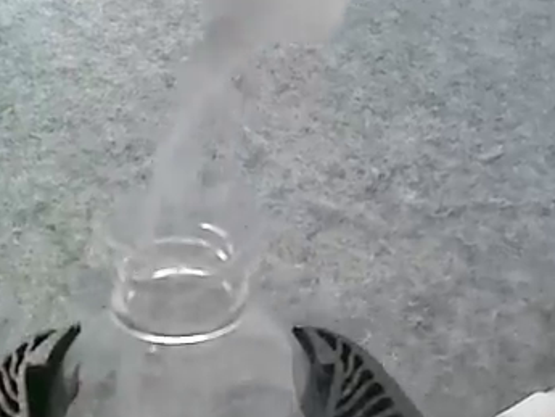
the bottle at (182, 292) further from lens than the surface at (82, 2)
No
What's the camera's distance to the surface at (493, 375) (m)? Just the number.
0.265
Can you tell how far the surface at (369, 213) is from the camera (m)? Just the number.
0.310
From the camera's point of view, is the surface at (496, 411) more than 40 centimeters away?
No
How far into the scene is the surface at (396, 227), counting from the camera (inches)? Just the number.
12.1
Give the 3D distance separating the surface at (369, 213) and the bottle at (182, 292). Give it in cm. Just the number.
8.8
